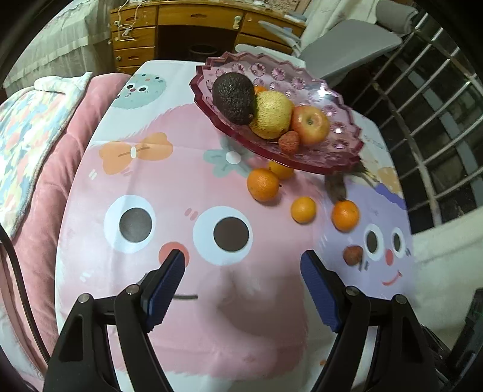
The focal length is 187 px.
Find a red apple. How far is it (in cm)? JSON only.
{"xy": [311, 124], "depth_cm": 23.6}
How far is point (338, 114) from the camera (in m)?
0.281
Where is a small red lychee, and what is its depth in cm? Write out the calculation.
Position in the image: (289, 142)
Endpoints: (283, 133), (296, 152)
Size in the image = √((296 − 283)² + (152 − 133)²) = 23 px
True size ≈ 3.0 cm
Distance = focal length × true size / size in the image = 187 × 3.0 / 23 = 24.4 cm
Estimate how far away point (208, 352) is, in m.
0.157
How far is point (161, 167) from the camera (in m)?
0.220
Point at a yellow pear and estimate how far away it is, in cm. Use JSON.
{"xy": [274, 114], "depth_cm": 21.7}
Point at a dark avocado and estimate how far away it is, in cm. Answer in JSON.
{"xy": [234, 98], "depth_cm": 19.5}
